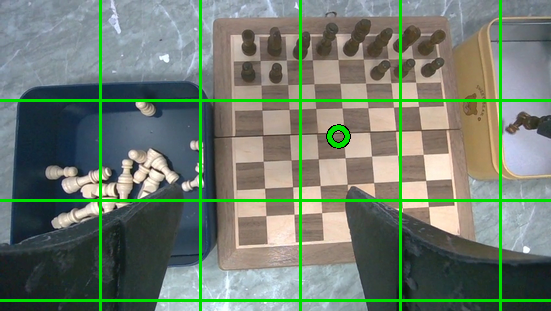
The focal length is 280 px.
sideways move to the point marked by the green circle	7.7 cm right
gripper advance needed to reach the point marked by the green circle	14.0 cm
